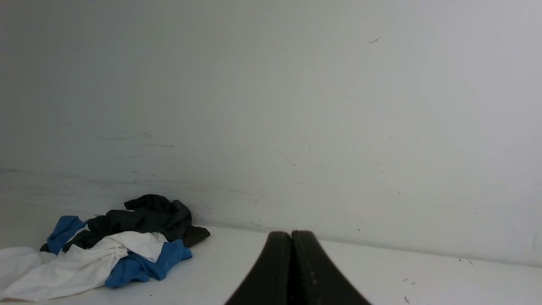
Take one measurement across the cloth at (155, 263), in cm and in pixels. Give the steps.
Actual span ≈ 17.1 cm
Edge pixels: (108, 277), (191, 253)
Span in pixels = √((191 - 108)² + (277 - 253)²) = 86 px
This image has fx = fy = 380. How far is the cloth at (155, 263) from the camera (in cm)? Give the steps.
Depth = focal length × actual span / span in pixels = 380 × 17.1 / 86 = 75.6 cm
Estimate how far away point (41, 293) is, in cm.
73.0
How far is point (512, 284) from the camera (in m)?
0.732
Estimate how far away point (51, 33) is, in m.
1.027
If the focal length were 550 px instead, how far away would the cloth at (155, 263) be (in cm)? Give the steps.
Depth = focal length × actual span / span in pixels = 550 × 17.1 / 86 = 109.4 cm
